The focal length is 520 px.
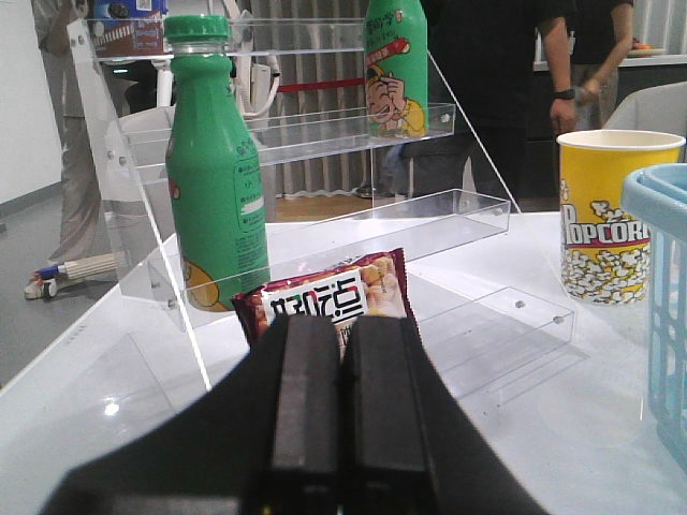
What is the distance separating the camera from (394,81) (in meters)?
0.529

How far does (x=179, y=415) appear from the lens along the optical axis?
7.6cm

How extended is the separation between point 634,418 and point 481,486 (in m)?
0.410

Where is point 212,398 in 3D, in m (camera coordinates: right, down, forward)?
(-0.020, 0.025, 0.081)

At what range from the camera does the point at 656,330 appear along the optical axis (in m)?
0.370

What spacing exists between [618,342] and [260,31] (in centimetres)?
46.1

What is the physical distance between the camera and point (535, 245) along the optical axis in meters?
0.774

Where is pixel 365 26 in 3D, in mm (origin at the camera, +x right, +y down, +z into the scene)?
(22, -212, 541)

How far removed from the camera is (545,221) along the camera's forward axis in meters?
0.867

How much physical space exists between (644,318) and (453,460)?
1.860 feet

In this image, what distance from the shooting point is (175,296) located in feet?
1.171

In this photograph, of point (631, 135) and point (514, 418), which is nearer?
point (514, 418)

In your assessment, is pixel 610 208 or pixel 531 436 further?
pixel 610 208

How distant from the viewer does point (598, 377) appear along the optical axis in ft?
1.510

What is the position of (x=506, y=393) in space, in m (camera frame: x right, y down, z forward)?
(0.136, 0.134, 0.444)

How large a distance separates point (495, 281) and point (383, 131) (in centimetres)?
25.3

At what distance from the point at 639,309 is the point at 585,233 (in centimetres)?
10.1

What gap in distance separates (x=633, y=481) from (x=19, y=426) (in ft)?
1.527

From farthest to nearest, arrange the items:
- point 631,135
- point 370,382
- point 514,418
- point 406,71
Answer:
point 631,135, point 406,71, point 514,418, point 370,382

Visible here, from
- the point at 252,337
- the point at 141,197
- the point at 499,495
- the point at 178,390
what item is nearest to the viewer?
the point at 499,495

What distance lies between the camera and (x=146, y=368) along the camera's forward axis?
51.1 centimetres

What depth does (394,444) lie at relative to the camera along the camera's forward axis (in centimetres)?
7.4
